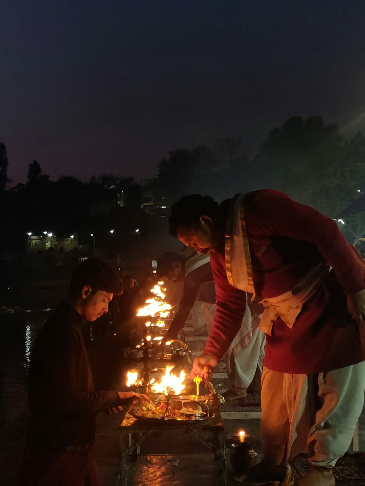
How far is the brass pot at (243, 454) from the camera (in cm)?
412.9
